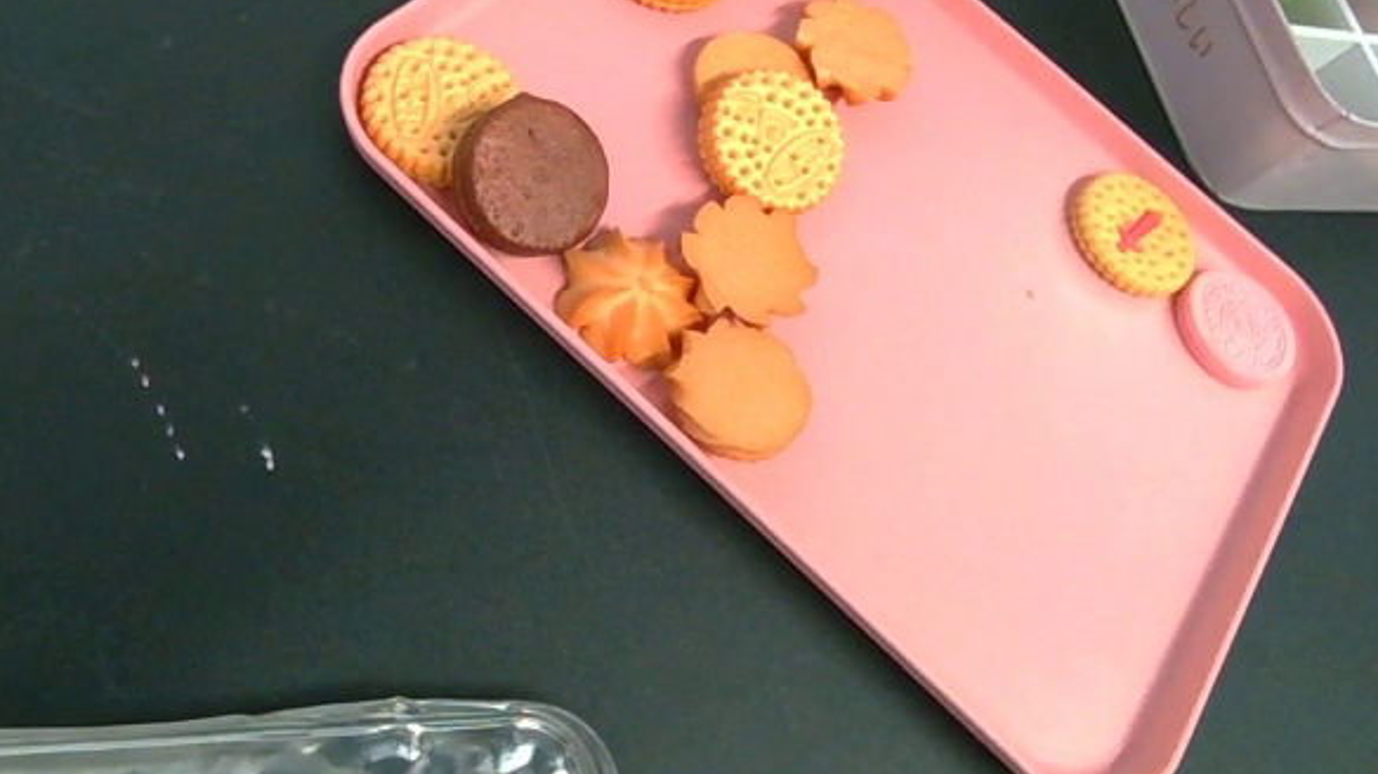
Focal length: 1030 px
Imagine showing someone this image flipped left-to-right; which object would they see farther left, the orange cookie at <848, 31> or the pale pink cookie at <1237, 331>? the pale pink cookie
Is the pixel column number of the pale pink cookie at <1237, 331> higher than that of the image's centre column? yes
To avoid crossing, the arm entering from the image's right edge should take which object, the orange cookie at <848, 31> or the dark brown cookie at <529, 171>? the orange cookie
